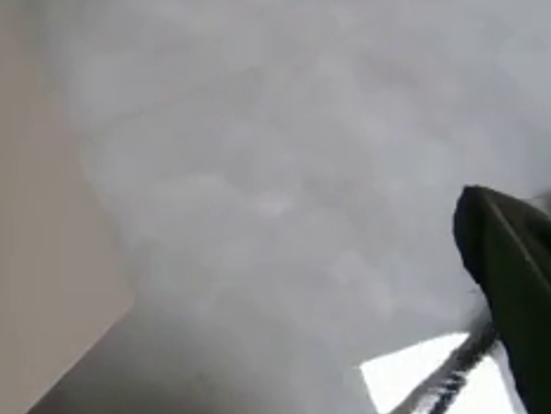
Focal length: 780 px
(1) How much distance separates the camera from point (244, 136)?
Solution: 72 cm
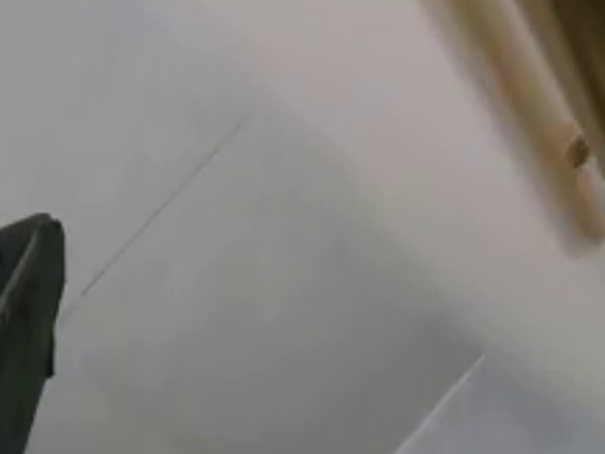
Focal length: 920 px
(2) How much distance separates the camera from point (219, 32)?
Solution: 57 cm
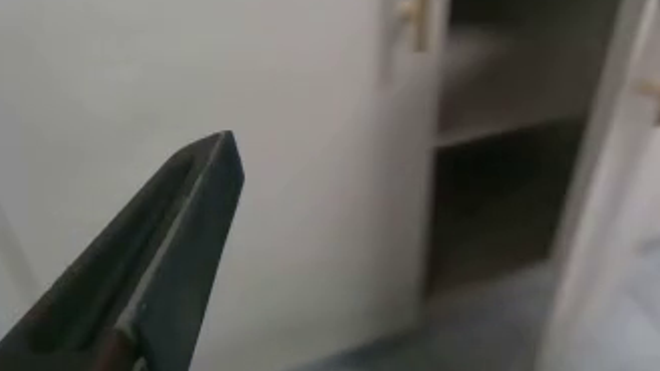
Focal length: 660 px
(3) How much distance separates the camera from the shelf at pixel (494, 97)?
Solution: 76 cm
